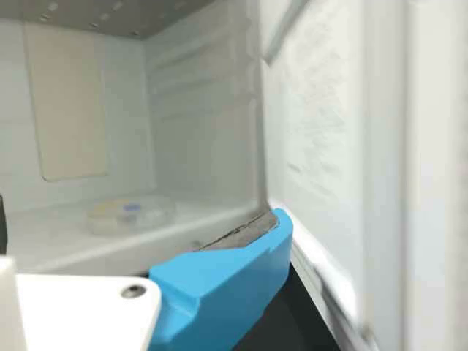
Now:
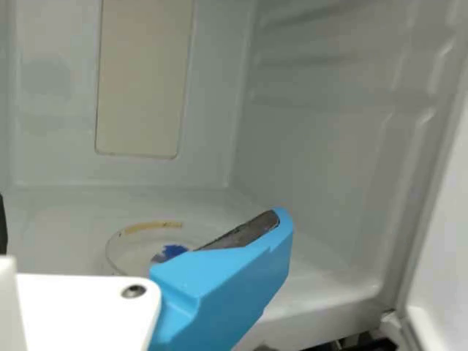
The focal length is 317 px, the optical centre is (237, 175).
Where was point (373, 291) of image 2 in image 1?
[253, 205]
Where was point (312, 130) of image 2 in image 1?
[201, 128]
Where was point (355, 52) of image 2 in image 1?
[212, 76]
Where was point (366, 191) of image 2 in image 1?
[237, 153]
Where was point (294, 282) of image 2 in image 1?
[208, 212]
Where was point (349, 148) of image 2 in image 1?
[223, 132]
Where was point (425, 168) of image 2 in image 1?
[258, 130]
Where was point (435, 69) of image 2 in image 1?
[249, 78]
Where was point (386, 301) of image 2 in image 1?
[262, 210]
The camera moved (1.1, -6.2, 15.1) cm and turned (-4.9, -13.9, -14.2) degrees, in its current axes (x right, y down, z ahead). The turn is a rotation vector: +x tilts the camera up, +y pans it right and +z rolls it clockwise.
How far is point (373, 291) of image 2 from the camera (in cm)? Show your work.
Same point in image 1: (253, 205)
Lens distortion: small
Without the rotation = (253, 205) rotated by (4.9, 13.9, 14.2) degrees = (327, 191)
Disparity in y = 191 - 291 = -100 px
Pixels from centre = 191 - 175 = 16 px
Depth = (focal length * move down - pixels from centre * move ahead) / disparity = (317 * (-6.2) - 16 * 15.1) / (-100) = (-1965.4 - 241.6) / (-100) = -2207 / (-100) = 22.1 cm
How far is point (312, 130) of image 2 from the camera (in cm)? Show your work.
Same point in image 1: (201, 128)
Lens distortion: small
Without the rotation = (201, 128) rotated by (4.9, 13.9, 14.2) degrees = (294, 102)
Disparity in y = 102 - 130 = -28 px
Pixels from centre = 102 - 175 = -73 px
Depth = (focal length * move down - pixels from centre * move ahead) / disparity = (317 * (-6.2) - (-73) * 15.1) / (-28) = (-1965.4 - (-1102.3)) / (-28) = -863.1 / (-28) = 30.8 cm
